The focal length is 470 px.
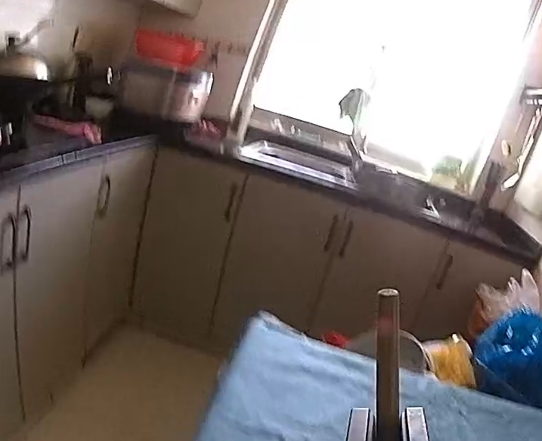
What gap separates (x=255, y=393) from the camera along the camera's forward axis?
53.1cm

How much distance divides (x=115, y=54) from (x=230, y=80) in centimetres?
55.9

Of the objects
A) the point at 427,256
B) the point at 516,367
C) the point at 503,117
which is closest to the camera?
the point at 516,367

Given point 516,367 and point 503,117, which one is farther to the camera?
point 503,117

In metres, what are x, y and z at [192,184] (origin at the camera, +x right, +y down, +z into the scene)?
(-0.280, -0.132, 1.632)

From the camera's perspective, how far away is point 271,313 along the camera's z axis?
169.1 centimetres

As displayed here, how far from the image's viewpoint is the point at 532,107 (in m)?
1.700

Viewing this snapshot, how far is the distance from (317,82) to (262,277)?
0.971 metres

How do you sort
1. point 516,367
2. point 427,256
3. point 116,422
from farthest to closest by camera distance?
point 427,256 > point 116,422 > point 516,367

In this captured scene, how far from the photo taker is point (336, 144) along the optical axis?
2.099 metres

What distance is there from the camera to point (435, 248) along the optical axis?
1.511 m

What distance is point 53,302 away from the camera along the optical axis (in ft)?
3.915

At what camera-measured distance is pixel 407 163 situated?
2041mm

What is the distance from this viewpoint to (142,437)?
1.254 m

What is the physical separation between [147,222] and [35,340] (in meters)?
0.670

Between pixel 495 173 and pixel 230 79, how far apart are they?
49.09 inches

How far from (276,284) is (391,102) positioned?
99.0cm

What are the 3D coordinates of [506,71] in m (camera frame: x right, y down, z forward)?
(1.020, -0.727, 1.865)

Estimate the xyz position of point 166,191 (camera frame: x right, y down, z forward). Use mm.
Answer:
(-379, -110, 1657)

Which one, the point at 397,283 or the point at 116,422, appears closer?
the point at 116,422

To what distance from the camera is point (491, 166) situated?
6.067 feet

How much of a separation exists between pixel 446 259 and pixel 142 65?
1.271m

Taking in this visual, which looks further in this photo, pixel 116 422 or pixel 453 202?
pixel 453 202
